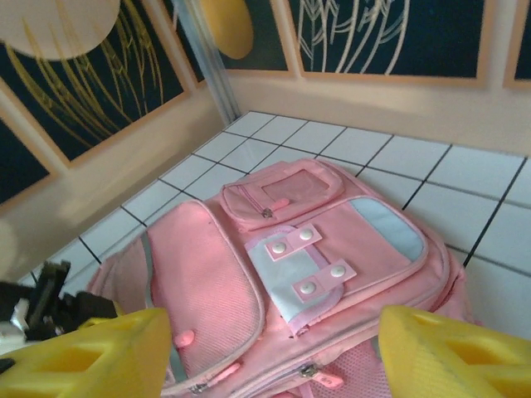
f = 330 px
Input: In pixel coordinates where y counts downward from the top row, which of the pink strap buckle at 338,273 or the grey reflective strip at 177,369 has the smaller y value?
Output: The pink strap buckle
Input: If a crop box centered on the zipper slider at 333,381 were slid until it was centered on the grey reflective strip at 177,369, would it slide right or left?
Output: Left
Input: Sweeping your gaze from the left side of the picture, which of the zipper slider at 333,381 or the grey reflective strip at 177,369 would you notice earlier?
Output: The grey reflective strip
